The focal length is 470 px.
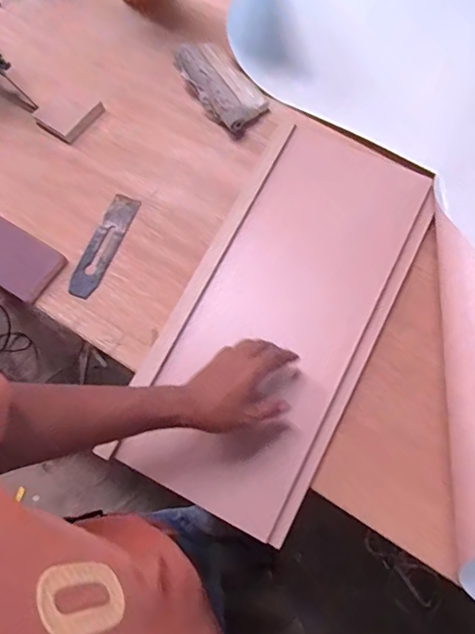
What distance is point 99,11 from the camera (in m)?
0.954

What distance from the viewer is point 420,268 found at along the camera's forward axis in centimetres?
70.3

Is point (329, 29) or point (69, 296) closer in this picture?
point (69, 296)

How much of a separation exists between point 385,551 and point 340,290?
97.6cm

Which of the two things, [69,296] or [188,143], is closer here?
[69,296]

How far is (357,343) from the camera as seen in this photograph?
64.9 cm

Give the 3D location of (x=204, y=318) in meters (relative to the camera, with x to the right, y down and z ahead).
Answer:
(-0.046, 0.002, 0.666)

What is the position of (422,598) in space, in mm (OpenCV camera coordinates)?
(512, 778, 1288)

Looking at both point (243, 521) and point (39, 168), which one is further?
point (39, 168)

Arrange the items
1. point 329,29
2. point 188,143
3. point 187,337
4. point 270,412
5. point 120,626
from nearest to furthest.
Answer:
point 120,626 → point 270,412 → point 187,337 → point 188,143 → point 329,29

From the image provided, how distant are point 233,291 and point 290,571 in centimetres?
95.0

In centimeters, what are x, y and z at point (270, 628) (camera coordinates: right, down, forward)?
(8.7, 82.9, 124.6)

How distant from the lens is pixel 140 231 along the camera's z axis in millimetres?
751

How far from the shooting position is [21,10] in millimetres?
963

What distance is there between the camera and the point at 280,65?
2.717 ft

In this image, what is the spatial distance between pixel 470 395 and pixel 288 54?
650 mm

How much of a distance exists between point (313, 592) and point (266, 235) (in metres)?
1.058

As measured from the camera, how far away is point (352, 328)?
0.654 m

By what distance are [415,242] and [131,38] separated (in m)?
0.704

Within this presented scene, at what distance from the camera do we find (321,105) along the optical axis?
87.3 centimetres

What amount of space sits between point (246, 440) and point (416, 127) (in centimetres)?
68.8

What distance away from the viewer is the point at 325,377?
0.635 metres

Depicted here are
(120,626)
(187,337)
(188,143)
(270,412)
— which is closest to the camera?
(120,626)
